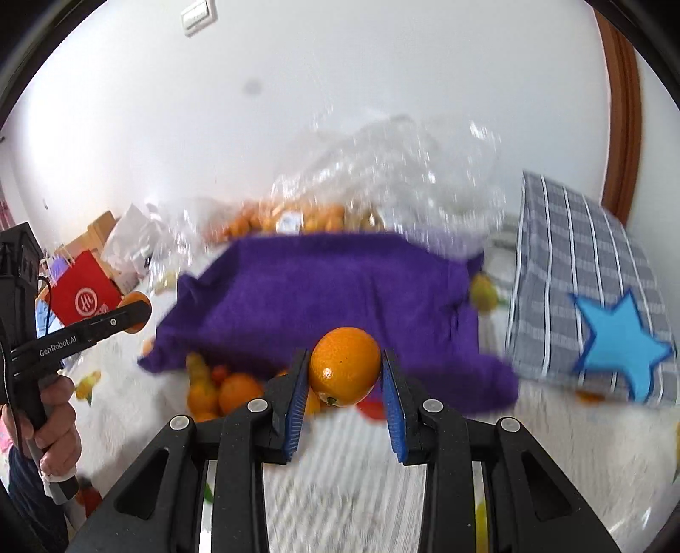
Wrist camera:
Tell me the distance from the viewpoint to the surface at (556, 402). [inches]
5.9 in
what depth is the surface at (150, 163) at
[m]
0.526 m
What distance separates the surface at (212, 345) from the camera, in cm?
22.1 cm
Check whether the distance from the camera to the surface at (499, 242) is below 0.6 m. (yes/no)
Yes
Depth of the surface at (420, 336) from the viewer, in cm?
23.3 cm
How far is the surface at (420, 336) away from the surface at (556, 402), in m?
0.144 m
